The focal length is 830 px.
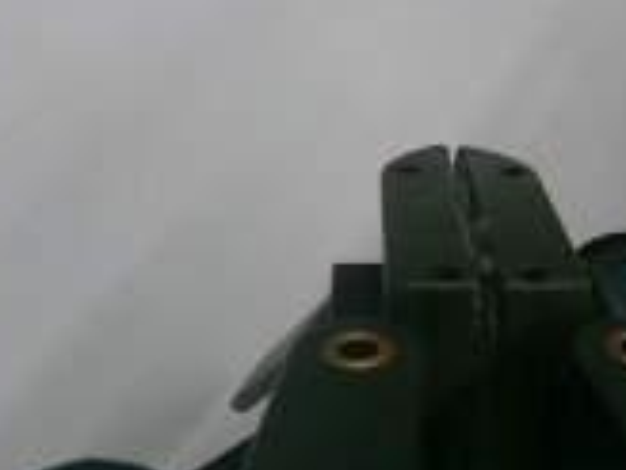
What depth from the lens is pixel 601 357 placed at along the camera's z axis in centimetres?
7.2

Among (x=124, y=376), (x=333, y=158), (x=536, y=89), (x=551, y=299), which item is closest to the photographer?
(x=551, y=299)

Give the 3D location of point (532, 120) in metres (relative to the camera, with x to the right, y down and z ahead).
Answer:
(0.068, -0.035, 0.250)

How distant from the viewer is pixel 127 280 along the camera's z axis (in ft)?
0.658

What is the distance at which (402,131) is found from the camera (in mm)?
238

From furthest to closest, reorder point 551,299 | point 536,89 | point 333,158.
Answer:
point 536,89
point 333,158
point 551,299

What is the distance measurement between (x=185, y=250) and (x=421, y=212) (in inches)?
4.63

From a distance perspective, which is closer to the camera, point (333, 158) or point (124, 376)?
point (124, 376)

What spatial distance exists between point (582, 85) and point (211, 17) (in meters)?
0.118

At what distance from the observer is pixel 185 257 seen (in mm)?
206

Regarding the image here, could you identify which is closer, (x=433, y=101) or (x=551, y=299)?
(x=551, y=299)

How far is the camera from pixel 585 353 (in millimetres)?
73

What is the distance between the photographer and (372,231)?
0.221 metres

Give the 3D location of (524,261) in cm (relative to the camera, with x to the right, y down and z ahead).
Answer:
(2.2, 0.3, 8.6)

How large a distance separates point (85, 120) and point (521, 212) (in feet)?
0.489

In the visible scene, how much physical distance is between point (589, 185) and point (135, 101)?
133 millimetres

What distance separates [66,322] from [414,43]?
5.20 inches

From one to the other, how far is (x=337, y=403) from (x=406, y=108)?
0.181 m

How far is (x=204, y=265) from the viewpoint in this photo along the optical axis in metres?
0.206

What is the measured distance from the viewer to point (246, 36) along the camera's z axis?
9.47 inches

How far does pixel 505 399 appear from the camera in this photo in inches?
3.28

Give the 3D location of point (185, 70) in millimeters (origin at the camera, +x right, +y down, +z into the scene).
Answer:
(-34, -45, 231)

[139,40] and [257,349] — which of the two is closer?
[257,349]
